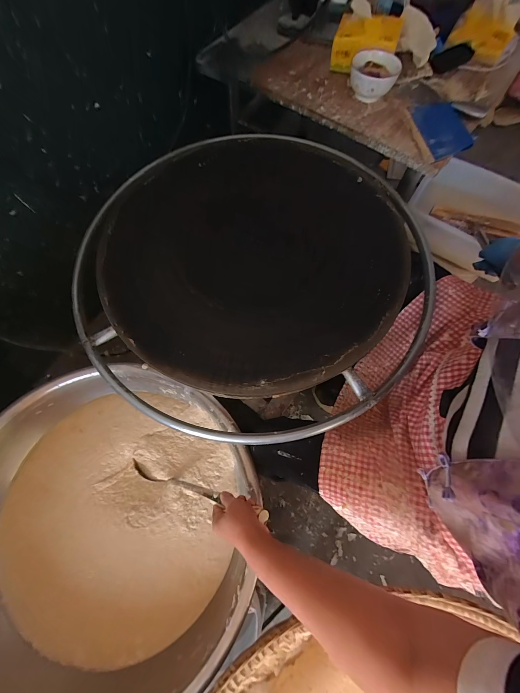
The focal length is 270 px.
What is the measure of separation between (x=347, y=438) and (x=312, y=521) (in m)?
0.533

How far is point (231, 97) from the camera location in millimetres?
974

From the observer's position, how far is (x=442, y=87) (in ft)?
2.198

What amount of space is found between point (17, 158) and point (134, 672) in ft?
3.693

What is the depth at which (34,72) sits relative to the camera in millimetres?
594

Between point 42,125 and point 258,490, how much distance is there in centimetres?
98.1

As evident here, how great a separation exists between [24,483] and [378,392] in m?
0.768

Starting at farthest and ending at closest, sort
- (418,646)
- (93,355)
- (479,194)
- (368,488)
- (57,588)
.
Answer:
(479,194) > (57,588) > (93,355) > (368,488) > (418,646)

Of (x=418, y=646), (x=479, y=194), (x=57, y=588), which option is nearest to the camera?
(x=418, y=646)

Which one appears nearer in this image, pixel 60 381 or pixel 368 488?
pixel 368 488

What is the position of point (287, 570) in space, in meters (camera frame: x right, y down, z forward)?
(0.035, 0.279, 0.333)

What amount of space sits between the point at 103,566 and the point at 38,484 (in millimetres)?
228

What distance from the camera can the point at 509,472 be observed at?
8.08 inches

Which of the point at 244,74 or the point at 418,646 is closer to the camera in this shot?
the point at 418,646

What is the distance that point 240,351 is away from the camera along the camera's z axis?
1.465 feet

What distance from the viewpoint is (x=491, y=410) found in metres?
0.250

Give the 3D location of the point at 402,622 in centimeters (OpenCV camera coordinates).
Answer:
(14.4, 27.9, 26.9)

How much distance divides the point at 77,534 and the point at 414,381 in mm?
764

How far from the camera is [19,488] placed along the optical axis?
0.587 metres

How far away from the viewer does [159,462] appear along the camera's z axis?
60.5cm

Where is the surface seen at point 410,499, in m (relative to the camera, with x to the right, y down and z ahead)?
(0.228, 0.231, 0.404)

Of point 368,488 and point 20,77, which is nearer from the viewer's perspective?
point 368,488

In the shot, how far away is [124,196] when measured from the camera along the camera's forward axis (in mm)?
572
